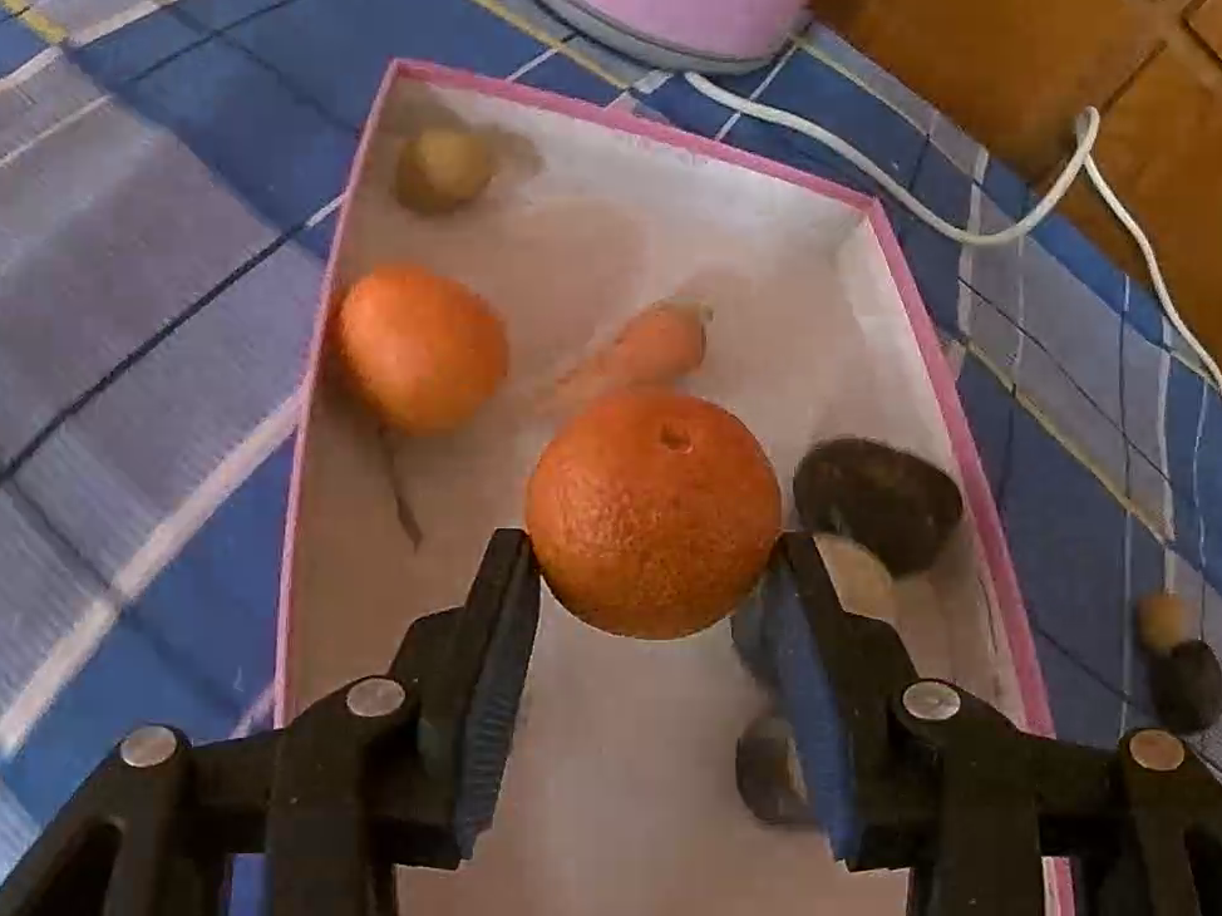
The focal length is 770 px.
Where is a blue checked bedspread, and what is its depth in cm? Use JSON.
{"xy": [10, 104], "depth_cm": 17.8}
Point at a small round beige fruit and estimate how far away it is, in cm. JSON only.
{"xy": [442, 166], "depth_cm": 21.0}
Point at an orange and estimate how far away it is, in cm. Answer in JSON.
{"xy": [651, 506], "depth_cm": 10.4}
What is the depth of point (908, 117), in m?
0.416
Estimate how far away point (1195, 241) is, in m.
0.440
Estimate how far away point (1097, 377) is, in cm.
36.7
